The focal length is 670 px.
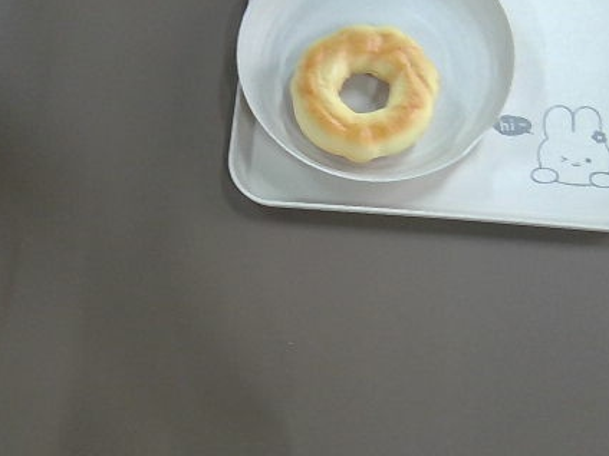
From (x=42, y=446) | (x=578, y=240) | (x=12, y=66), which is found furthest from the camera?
(x=12, y=66)

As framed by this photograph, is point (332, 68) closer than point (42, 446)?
No

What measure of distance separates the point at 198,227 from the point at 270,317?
0.083 meters

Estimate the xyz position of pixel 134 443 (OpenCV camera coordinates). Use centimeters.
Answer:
(-11.2, 14.3, 43.1)

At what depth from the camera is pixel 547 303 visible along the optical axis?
0.461m

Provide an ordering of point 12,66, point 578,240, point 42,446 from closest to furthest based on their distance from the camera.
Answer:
point 42,446 < point 578,240 < point 12,66

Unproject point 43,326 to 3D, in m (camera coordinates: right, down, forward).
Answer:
(-0.180, 0.068, 0.454)

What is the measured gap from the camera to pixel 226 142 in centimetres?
49.5

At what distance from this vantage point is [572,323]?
18.01 inches

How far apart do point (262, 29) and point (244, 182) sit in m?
0.120

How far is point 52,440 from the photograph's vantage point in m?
0.431

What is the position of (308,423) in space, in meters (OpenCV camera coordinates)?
(0.002, 0.130, 0.436)

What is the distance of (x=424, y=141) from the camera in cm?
49.2

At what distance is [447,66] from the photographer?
51.1cm

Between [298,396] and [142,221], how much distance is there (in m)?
0.166

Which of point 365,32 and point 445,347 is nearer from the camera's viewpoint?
point 445,347

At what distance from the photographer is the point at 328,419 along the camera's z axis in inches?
17.19

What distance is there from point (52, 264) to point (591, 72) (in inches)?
16.54

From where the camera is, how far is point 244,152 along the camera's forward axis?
490mm

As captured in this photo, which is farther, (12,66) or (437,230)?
(12,66)

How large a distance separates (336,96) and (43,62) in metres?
0.228

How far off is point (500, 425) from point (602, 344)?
3.54 inches

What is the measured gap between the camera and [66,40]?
0.520m
